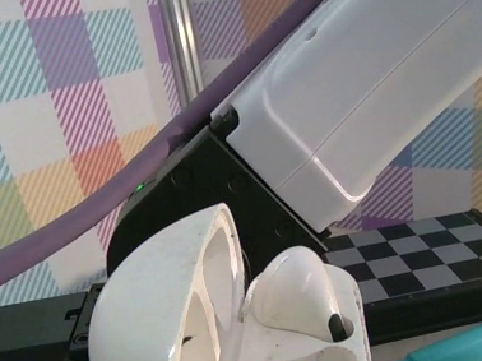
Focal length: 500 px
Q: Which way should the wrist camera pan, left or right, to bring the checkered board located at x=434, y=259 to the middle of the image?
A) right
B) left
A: A)
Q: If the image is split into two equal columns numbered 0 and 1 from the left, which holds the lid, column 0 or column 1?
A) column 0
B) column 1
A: A)
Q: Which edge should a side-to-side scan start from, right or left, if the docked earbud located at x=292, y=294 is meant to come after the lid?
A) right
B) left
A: B)
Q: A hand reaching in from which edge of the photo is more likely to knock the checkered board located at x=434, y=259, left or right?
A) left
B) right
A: B)
